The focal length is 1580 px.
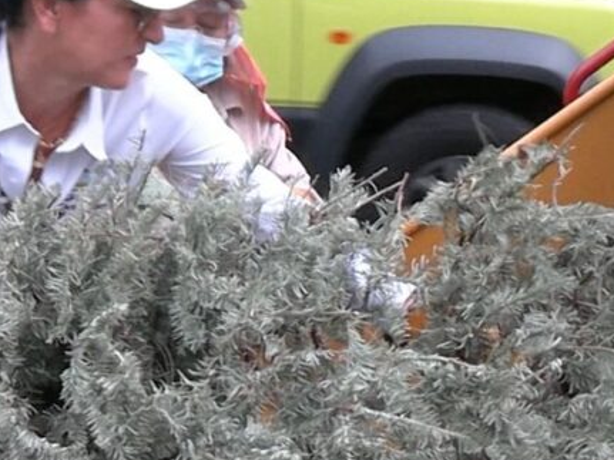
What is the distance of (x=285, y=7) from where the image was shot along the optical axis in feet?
18.5

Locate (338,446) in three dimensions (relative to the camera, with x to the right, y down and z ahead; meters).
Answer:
(0.04, 0.26, 1.90)

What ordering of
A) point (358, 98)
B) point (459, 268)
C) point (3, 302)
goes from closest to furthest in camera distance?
1. point (3, 302)
2. point (459, 268)
3. point (358, 98)

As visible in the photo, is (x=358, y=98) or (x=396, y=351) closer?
(x=396, y=351)

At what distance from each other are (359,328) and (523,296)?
29 cm

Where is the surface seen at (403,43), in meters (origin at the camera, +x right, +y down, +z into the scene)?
(0.35, -0.67, 5.71)

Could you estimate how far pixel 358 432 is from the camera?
193cm

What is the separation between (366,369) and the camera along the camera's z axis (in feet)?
6.55

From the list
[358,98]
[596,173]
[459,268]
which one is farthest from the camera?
[358,98]

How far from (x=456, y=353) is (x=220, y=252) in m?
0.39

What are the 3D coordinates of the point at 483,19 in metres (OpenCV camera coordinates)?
(0.64, -0.77, 5.78)

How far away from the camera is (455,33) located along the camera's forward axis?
574cm

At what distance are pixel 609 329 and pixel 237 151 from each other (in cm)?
70

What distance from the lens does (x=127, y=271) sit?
2.03 metres

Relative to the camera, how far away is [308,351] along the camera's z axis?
201 cm

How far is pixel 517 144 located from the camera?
3423 mm

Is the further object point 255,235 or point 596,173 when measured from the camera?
point 596,173

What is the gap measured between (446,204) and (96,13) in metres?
0.65

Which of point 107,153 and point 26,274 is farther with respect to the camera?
point 107,153

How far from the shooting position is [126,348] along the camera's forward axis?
6.58ft

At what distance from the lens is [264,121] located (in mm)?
3766

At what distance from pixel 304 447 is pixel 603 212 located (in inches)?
38.0

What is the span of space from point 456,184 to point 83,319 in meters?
0.83
